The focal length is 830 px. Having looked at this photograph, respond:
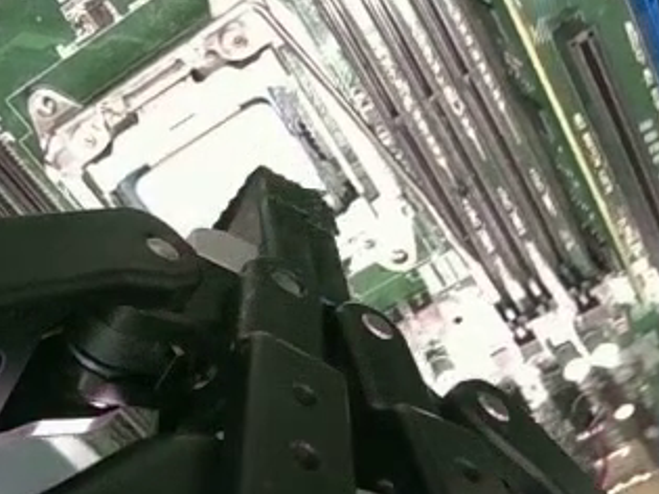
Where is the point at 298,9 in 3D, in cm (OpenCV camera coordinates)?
(-0.8, -6.0, 21.1)

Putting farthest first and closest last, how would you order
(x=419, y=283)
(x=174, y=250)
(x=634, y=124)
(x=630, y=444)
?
(x=630, y=444) > (x=419, y=283) > (x=634, y=124) > (x=174, y=250)

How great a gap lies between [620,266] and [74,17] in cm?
16.2

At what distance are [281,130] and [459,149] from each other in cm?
5.2

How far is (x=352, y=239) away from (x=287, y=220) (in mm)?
89

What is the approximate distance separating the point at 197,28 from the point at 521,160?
3.86 inches

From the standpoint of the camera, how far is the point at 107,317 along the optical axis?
106 mm

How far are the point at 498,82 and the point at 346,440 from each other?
0.513ft

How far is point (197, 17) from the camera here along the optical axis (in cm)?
20.8

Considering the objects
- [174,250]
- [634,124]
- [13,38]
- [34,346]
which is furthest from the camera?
[634,124]

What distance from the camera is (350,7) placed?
21.2 cm

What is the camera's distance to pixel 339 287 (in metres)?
0.14

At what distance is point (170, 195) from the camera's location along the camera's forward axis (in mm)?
222

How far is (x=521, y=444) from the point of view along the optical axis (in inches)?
4.71

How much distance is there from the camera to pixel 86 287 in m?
0.10

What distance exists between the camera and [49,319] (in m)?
0.10

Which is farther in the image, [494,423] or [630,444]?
[630,444]

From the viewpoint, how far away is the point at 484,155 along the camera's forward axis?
24.0 cm

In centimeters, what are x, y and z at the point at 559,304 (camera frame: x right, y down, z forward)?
(6.7, 1.7, 25.6)

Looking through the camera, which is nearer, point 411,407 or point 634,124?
point 411,407

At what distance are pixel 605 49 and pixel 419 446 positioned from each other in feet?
0.53

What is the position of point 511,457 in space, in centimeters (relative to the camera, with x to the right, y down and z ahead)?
(2.4, 2.8, 11.5)

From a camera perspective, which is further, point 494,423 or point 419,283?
point 419,283
